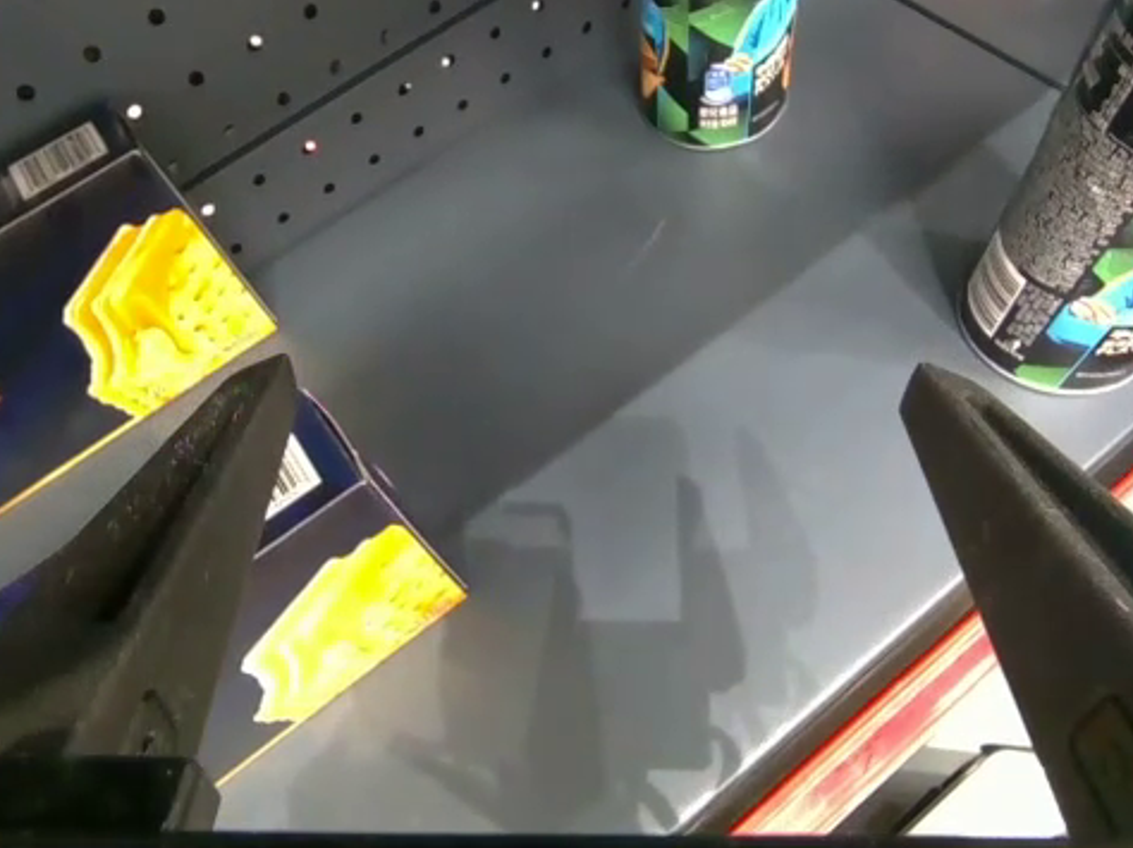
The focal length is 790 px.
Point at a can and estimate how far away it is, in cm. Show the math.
Location: (715, 75)
Edge pixels: (641, 70), (789, 70)
Size in the image = 789 - 641 = 148 px
Real size ~ 6.1 cm
Depth = focal length * real size / size in the image = 790 * 6.1 / 148 = 32.6 cm
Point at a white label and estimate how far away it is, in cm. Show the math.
Location: (51, 166)
Edge pixels: (17, 185), (99, 136)
Size in the image = sqrt((99 - 17)**2 + (185 - 136)**2) = 96 px
Real size ~ 3.0 cm
Depth = focal length * real size / size in the image = 790 * 3.0 / 96 = 24.7 cm
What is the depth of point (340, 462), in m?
0.184
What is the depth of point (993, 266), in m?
0.268
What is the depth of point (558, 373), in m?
0.311
